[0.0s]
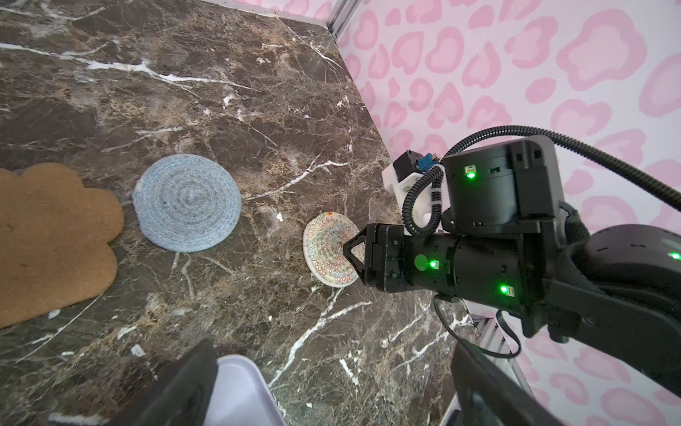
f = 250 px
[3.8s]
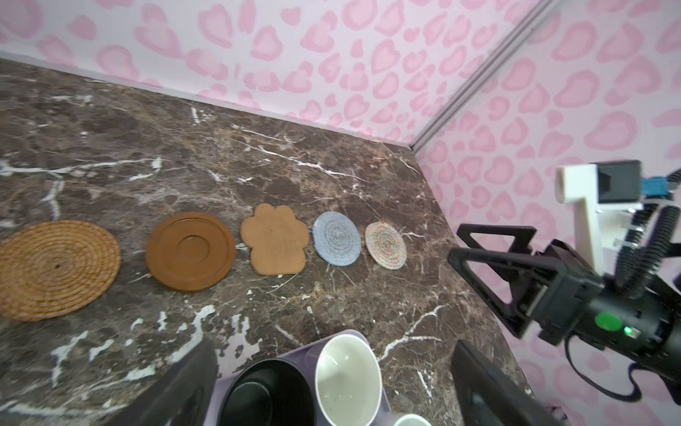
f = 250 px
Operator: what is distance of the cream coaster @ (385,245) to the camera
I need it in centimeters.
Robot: 53.1 centimetres
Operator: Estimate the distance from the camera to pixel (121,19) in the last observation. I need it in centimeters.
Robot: 37.5 centimetres
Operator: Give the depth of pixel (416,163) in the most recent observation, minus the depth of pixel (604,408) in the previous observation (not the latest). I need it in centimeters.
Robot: 33.0 centimetres
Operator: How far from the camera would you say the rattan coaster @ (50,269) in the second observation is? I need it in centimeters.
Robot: 25.6 centimetres
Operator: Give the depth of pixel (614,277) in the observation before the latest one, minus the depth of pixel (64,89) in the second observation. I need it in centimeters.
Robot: -22.1 centimetres
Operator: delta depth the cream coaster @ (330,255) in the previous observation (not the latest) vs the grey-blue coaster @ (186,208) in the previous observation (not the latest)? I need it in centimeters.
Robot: 8.8 centimetres
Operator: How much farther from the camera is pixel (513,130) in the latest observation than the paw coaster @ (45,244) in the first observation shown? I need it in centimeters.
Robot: 45.4 centimetres
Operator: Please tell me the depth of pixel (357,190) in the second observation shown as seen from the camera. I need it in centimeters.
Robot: 58.4 centimetres
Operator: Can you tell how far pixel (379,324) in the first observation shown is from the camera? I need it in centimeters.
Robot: 37.3 centimetres
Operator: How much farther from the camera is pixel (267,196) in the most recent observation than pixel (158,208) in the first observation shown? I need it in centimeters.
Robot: 20.0 centimetres
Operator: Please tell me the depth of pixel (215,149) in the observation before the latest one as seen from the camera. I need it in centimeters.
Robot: 31.1 centimetres
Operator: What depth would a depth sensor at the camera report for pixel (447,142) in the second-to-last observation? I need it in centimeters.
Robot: 52.0 centimetres
